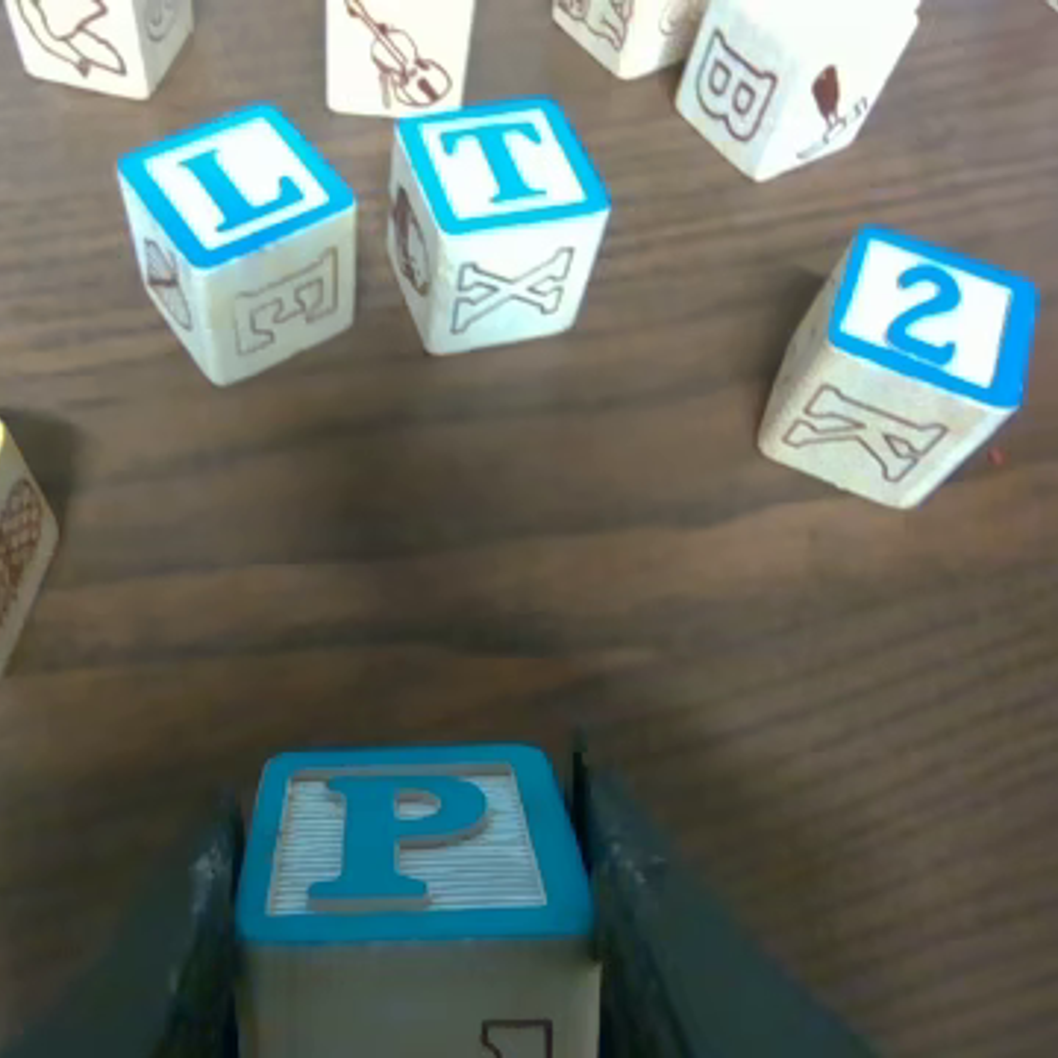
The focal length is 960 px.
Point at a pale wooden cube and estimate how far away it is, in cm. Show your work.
Pixel: (900, 386)
Endpoints: (858, 491), (953, 254)
Span in pixels = √((953 - 858)² + (491 - 254)²) = 255 px
Real span ≈ 4.2 cm
Distance = focal length × real span / span in pixels = 960 × 4.2 / 255 = 15.8 cm
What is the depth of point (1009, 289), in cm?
15.3
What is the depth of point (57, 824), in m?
0.13
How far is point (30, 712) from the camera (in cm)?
14.2
